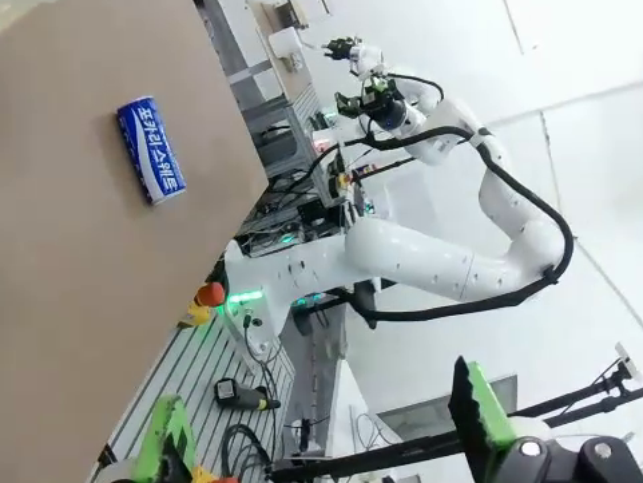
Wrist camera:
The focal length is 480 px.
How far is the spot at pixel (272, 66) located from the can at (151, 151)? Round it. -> approximately 2.15 meters
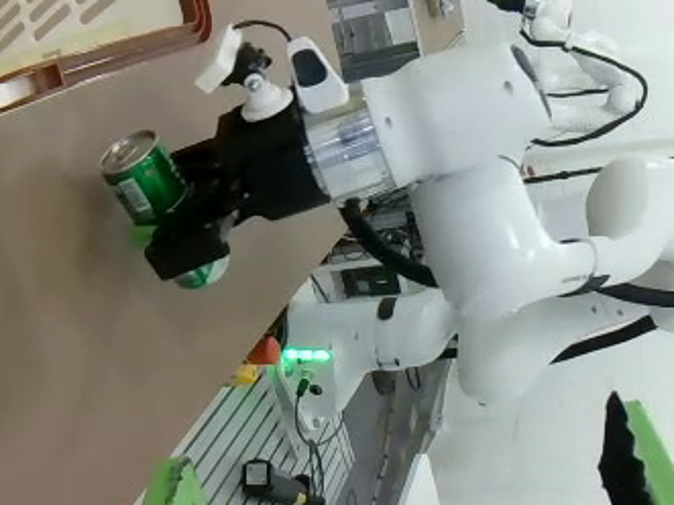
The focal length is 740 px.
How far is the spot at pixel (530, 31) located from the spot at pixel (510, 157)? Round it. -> approximately 2.24 meters
